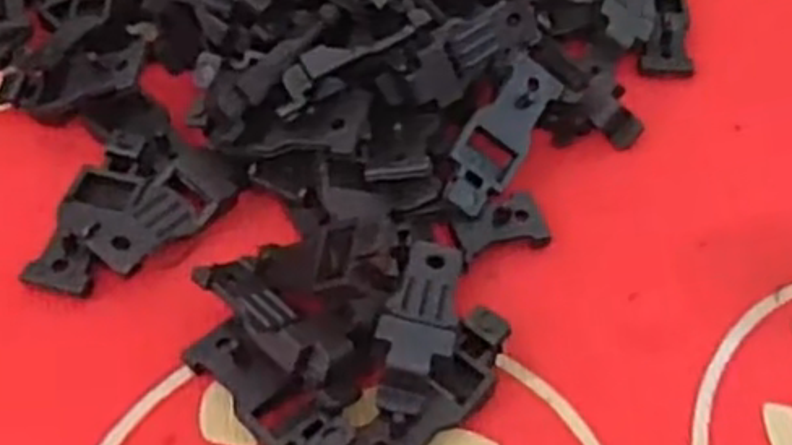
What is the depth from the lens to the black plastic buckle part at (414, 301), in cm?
28.9
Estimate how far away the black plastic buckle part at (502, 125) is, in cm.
33.1
